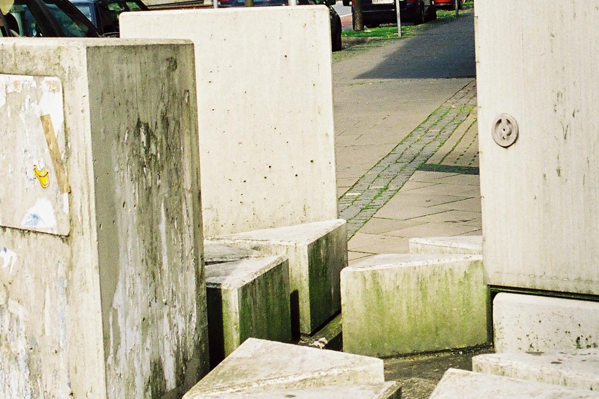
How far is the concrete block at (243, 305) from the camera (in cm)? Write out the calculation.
Opposite edges: (212, 243), (212, 368)
True size ≈ 43.3 cm
Size in the image = 368 - 243 = 125 px
Focal length ≈ 1170 px
Depth = focal length * true size / size in the image = 1170 * 43.3 / 125 = 405.3 cm
